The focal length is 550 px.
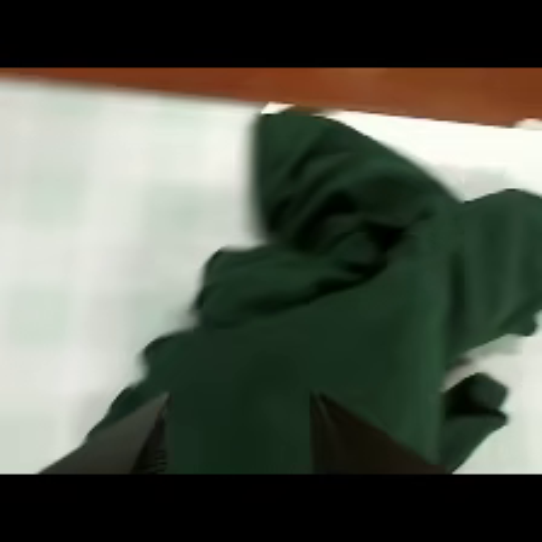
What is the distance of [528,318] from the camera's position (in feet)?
1.23

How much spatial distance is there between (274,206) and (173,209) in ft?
0.24

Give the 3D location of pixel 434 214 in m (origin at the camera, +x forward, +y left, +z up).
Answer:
(0.354, -0.127, 0.056)

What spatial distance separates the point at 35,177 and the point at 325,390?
250 mm

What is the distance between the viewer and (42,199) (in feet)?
1.28

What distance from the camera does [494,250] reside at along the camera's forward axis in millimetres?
356

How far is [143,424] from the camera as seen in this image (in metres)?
0.16

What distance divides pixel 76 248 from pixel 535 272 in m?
0.31

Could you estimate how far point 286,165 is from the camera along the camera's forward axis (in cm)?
39.4

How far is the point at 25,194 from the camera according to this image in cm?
38.9

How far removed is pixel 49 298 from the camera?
376 mm

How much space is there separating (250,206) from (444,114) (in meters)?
0.18

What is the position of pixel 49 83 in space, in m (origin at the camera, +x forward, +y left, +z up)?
(0.412, 0.138, 0.161)

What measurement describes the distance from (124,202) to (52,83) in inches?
4.24

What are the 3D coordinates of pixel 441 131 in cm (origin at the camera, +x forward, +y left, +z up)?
(44.4, -16.5, 13.5)

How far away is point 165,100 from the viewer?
421 millimetres

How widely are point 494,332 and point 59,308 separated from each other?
292mm

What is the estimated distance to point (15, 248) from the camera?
1.248ft
